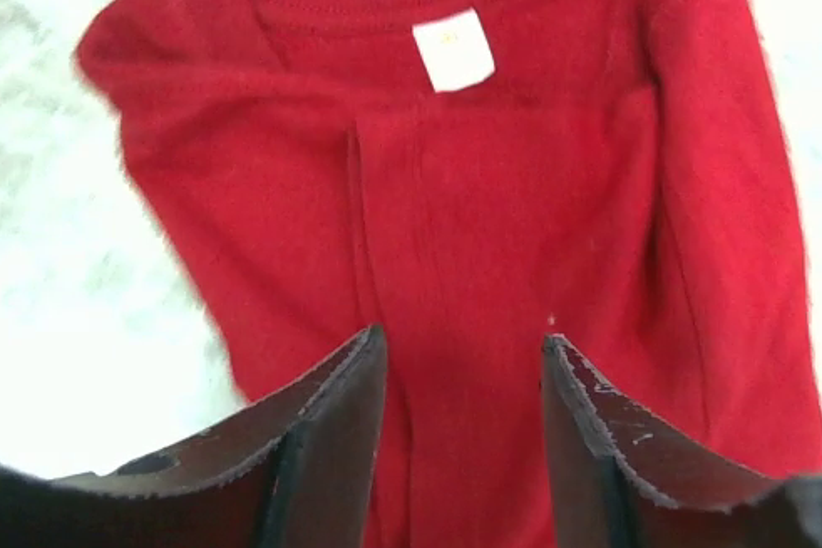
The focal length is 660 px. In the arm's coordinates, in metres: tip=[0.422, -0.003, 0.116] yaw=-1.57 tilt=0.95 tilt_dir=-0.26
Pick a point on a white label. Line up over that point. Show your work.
White label: pixel (454, 51)
Spot straight below the gripper: (383, 323)
Gap right in the picture ≈ 0.027 m
Gap up in the picture ≈ 0.105 m
Picture right, in the arm's axes = (cos(yaw), sin(yaw)) = (cos(-1.57), sin(-1.57)) = (0.001, -1.000)
Picture up, in the arm's axes = (-sin(yaw), cos(yaw)) = (1.000, 0.001)
Move = gap right × picture right + gap up × picture up = 0.027 × (0.001, -1.000) + 0.105 × (1.000, 0.001) = (0.105, -0.027) m
Goal = tip + move = (0.422, -0.003) + (0.105, -0.027) = (0.527, -0.030) m
Length of the move = √(0.105² + (-0.027)²) = 0.108 m
Already lined up (within 0.02 m)? 0.108 ≥ 0.02, so no
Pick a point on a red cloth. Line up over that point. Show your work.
Red cloth: pixel (596, 196)
Spot straight below the gripper: (383, 323)
Gap right in the picture ≈ 0.084 m
Gap up in the picture ≈ 0.049 m
Picture right, in the arm's axes = (cos(yaw), sin(yaw)) = (cos(-1.57), sin(-1.57)) = (0.001, -1.000)
Picture up, in the arm's axes = (-sin(yaw), cos(yaw)) = (1.000, 0.001)
Move = gap right × picture right + gap up × picture up = 0.084 × (0.001, -1.000) + 0.049 × (1.000, 0.001) = (0.049, -0.084) m
Goal = tip + move = (0.422, -0.003) + (0.049, -0.084) = (0.471, -0.087) m
Length of the move = √(0.049² + (-0.084)²) = 0.097 m
Already lined up (within 0.02 m)? 0.097 ≥ 0.02, so no
